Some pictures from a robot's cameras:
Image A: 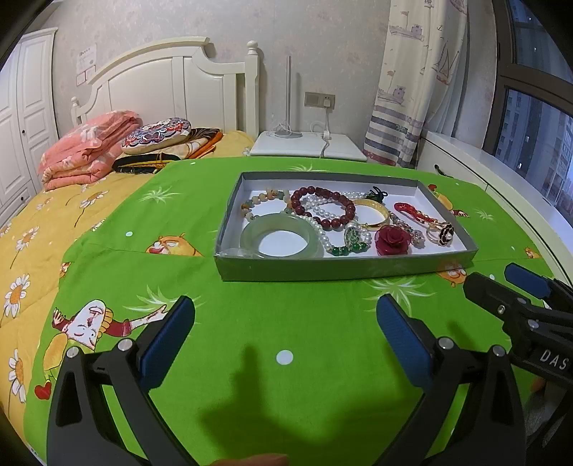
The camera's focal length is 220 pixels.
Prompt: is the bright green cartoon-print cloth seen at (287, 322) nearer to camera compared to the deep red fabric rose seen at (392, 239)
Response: yes

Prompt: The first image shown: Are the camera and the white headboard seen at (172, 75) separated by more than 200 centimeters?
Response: no

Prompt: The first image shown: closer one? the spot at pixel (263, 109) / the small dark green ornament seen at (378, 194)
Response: the small dark green ornament seen at (378, 194)

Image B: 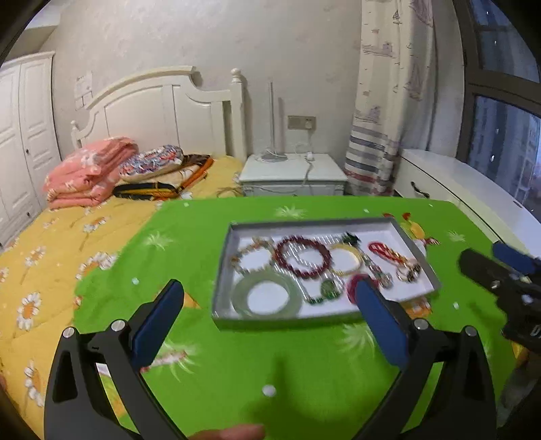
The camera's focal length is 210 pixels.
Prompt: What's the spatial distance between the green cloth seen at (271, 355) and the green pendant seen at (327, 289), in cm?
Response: about 10.7 centimeters

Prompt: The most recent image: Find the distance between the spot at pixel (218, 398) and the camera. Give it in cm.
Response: about 14.6 centimeters

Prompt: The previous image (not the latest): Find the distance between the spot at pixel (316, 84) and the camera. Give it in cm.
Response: about 103.7 centimeters

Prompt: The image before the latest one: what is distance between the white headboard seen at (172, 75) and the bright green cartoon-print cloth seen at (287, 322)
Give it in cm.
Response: about 144.2 centimeters

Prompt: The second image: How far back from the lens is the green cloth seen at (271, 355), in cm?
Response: about 18.8 centimeters

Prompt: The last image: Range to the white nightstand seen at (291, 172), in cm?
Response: about 99.5 centimeters

